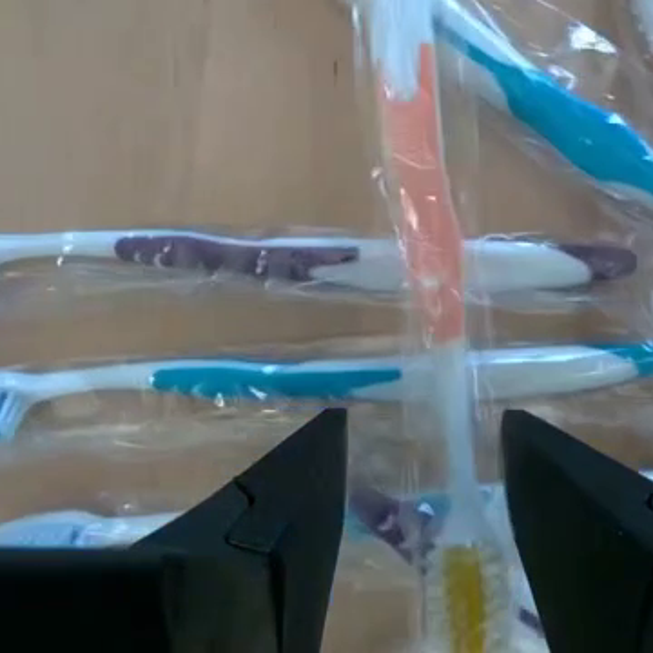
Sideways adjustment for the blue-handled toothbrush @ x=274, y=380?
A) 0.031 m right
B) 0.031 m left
B
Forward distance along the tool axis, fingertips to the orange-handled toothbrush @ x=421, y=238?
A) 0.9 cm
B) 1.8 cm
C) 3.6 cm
C
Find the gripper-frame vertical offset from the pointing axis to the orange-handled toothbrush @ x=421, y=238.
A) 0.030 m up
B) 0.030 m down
A
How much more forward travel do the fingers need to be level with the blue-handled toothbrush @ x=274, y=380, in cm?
2.6 cm
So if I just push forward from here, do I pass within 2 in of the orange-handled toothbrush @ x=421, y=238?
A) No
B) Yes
B
